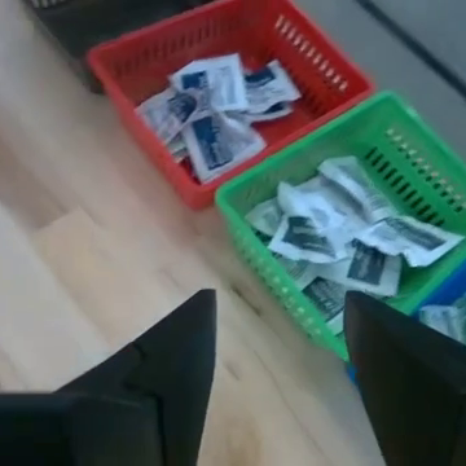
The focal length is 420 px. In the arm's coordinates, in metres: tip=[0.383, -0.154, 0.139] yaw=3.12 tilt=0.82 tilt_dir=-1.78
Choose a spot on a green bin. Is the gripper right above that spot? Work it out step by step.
Green bin: pixel (435, 181)
Going straight down, the gripper lands at: (209, 376)
Gap right in the picture ≈ 0.145 m
Gap up in the picture ≈ 0.125 m
Picture right, in the arm's axes = (cos(yaw), sin(yaw)) = (cos(3.12), sin(3.12)) = (-1.000, 0.022)
Picture up, in the arm's axes = (-sin(yaw), cos(yaw)) = (-0.022, -1.000)
Move = gap right × picture right + gap up × picture up = 0.145 × (-1.000, 0.022) + 0.125 × (-0.022, -1.000) = (-0.148, -0.122) m
Target = tip + move = (0.383, -0.154) + (-0.148, -0.122) = (0.235, -0.276) m
Length of the move = √((-0.148)² + (-0.122)²) = 0.192 m
Lined up (within 0.02 m)? 0.192 ≥ 0.02, so no
